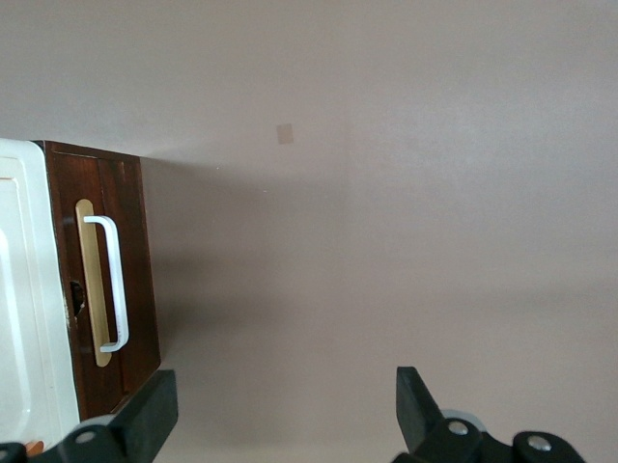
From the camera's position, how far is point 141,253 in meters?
0.578

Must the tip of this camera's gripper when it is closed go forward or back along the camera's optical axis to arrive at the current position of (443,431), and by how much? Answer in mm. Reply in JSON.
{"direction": "back", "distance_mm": 61}

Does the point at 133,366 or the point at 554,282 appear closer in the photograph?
the point at 133,366

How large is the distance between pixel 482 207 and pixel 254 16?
0.450 metres

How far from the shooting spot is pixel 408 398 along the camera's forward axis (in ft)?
0.411

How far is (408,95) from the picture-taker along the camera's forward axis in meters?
0.561

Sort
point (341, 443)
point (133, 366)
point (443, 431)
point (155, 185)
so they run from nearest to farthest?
1. point (443, 431)
2. point (133, 366)
3. point (155, 185)
4. point (341, 443)

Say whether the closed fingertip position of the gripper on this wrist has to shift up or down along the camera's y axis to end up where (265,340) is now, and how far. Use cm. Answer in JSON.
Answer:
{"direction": "down", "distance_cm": 11.9}

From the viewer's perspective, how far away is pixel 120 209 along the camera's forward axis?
20.56 inches

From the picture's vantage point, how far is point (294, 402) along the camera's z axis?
63.9cm

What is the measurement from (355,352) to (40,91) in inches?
25.31

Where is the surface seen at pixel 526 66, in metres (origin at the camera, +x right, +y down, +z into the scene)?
(0.319, -0.254, 0.552)

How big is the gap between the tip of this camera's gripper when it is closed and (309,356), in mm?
485

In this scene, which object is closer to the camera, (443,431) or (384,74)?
(443,431)

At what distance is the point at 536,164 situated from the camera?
574 millimetres

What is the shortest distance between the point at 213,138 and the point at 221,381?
1.319 feet

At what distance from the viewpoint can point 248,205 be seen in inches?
23.20

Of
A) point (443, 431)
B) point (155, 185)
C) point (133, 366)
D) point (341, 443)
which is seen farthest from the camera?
point (341, 443)

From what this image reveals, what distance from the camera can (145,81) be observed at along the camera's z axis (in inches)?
22.17

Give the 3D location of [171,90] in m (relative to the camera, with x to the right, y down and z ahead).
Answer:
(-0.213, -0.222, 0.565)

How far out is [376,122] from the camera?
568 mm

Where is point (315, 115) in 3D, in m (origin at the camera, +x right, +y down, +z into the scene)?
(0.005, -0.184, 0.567)

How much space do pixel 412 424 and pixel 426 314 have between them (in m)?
0.517

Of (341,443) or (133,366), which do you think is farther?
(341,443)

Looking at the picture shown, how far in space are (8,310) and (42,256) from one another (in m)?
0.064

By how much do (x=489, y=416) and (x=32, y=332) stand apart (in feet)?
2.207

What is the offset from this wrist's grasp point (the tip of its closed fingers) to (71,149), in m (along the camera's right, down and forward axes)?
(-0.264, -0.154, 0.265)
